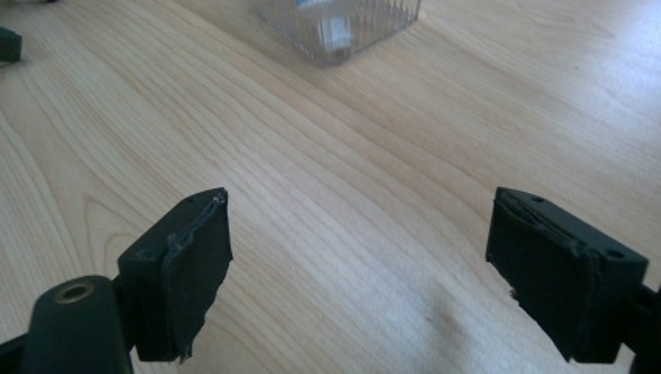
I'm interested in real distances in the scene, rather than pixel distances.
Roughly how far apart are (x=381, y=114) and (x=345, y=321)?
4.33 inches

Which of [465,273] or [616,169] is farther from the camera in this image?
[616,169]

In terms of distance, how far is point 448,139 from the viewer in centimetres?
17.4

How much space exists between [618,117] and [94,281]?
9.02 inches

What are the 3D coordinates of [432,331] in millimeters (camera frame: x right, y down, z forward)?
(38, 54, 126)

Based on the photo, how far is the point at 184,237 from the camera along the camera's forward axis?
0.069 m

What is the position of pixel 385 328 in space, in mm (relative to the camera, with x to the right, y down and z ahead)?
(21, 54, 128)

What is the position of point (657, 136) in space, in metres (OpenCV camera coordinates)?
(0.161, -0.025, 0.166)

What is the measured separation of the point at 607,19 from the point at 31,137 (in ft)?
1.193

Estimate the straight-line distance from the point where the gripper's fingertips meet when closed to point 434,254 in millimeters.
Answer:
51

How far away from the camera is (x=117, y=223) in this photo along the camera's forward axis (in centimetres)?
16.1

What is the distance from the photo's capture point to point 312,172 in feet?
0.555

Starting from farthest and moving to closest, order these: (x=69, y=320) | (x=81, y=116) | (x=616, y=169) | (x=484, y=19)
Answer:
1. (x=484, y=19)
2. (x=81, y=116)
3. (x=616, y=169)
4. (x=69, y=320)

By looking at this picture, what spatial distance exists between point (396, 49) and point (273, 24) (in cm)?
8.7

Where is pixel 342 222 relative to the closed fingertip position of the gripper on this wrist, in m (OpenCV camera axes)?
(-0.003, 0.009, 0.041)

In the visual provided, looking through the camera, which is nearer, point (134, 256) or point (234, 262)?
point (134, 256)

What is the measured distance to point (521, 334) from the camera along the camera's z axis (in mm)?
123

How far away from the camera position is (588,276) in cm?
6.2

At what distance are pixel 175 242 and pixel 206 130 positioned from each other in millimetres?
136

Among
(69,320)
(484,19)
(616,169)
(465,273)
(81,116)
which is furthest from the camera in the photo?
(484,19)

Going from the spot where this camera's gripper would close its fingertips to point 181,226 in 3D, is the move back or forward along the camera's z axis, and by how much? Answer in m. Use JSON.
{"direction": "back", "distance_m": 0.040}

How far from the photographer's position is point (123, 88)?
0.705 ft

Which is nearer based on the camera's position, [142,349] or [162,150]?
[142,349]

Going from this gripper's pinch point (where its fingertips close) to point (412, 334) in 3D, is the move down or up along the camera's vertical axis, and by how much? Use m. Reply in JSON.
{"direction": "down", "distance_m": 0.049}

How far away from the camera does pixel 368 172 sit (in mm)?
167

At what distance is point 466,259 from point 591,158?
8.5cm

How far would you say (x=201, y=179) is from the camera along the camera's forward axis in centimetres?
17.2
